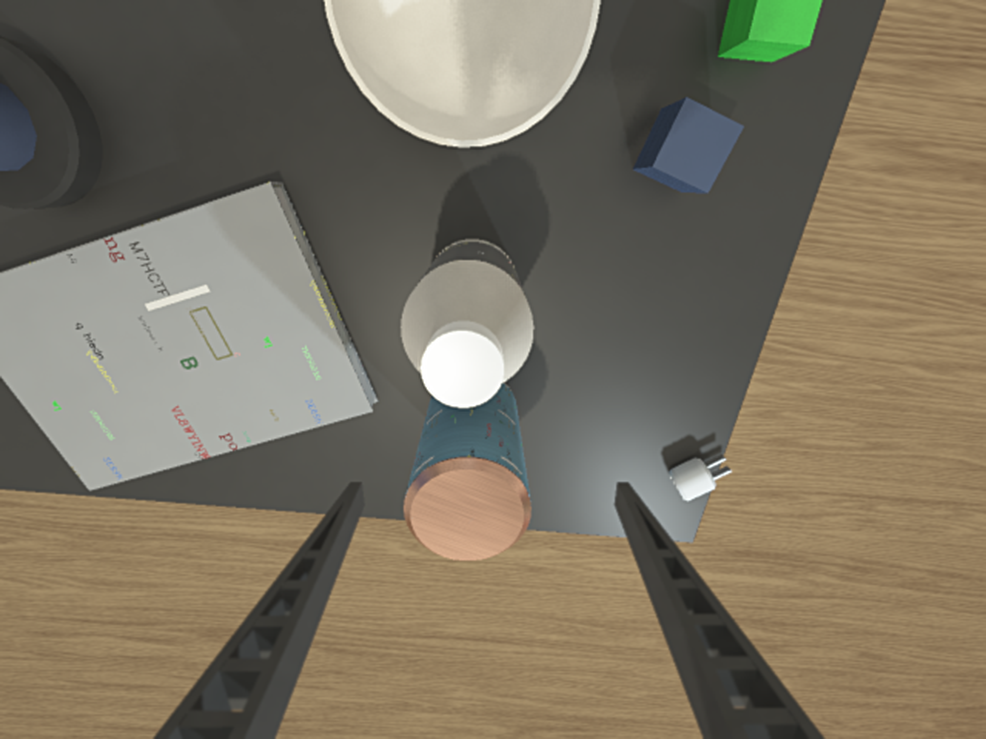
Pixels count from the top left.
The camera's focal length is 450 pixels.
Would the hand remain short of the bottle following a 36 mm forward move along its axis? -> yep
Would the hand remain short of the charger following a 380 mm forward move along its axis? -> nope
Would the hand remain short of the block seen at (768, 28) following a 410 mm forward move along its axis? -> nope
